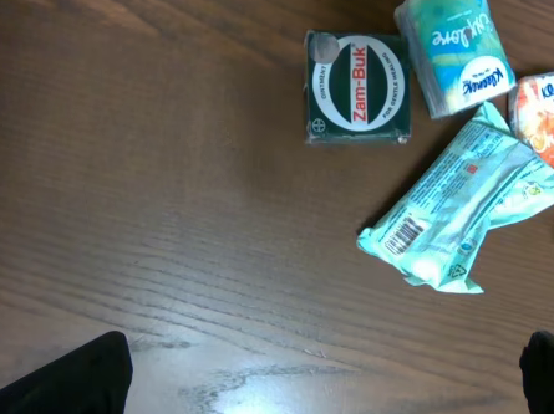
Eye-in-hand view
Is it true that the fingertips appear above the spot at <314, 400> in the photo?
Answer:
Yes.
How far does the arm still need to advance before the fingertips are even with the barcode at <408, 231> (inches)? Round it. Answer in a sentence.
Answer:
That'd be 6 in.
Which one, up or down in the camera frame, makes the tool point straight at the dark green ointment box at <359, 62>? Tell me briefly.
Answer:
In the picture, up.
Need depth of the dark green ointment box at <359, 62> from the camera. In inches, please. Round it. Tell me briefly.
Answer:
Maybe 9 in.
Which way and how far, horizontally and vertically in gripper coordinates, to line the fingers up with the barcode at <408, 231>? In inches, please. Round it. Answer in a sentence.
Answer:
You'd move 2 in right and 2 in down.
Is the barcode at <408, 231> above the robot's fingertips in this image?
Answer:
Yes.
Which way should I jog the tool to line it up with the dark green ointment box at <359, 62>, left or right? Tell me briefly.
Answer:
Right!
